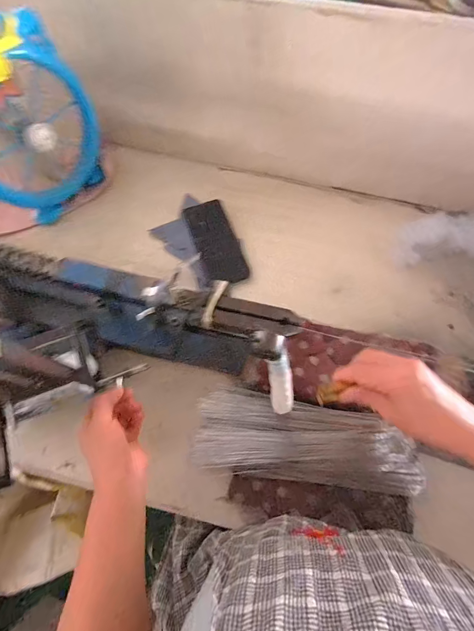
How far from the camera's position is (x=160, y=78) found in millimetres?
518

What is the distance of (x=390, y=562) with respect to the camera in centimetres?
24.6

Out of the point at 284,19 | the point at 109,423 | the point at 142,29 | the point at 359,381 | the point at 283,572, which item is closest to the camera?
the point at 283,572

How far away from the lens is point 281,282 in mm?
558

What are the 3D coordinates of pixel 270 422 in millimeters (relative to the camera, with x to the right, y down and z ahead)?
(47, 151, 435)

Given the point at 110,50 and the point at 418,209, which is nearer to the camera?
the point at 110,50

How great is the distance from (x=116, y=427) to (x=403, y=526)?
388 millimetres

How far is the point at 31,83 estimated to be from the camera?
48.4 cm

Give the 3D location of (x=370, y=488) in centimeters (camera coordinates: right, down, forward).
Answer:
(17.8, 23.1, 41.2)

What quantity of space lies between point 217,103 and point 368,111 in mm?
253

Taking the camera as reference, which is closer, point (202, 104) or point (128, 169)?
point (202, 104)

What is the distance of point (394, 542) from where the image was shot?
0.273 m

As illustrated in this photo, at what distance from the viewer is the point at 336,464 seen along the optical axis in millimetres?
418

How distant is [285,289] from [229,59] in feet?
1.212

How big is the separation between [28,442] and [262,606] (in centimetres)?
39.9

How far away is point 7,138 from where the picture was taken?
547 millimetres

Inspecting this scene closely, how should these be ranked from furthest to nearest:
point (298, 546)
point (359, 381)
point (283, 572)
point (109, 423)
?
point (109, 423), point (359, 381), point (298, 546), point (283, 572)

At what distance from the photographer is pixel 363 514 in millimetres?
410

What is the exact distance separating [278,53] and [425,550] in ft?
2.050

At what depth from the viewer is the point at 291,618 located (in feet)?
0.666

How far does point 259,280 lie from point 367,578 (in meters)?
0.418

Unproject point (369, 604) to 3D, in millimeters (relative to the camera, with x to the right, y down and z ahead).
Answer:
(90, 196, 209)

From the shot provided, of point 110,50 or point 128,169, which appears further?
point 128,169
